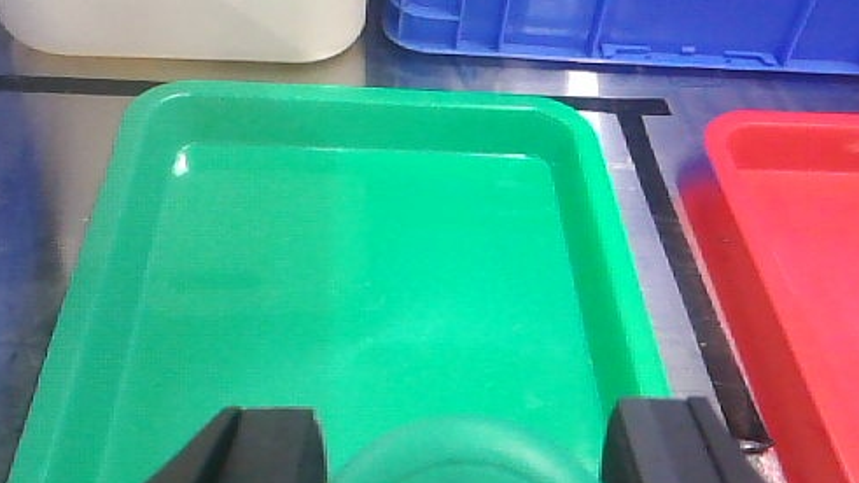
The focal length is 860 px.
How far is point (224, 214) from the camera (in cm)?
45.5
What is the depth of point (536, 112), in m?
0.501
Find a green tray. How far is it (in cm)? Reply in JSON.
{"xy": [382, 261], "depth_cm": 44.6}
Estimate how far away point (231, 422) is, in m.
0.109
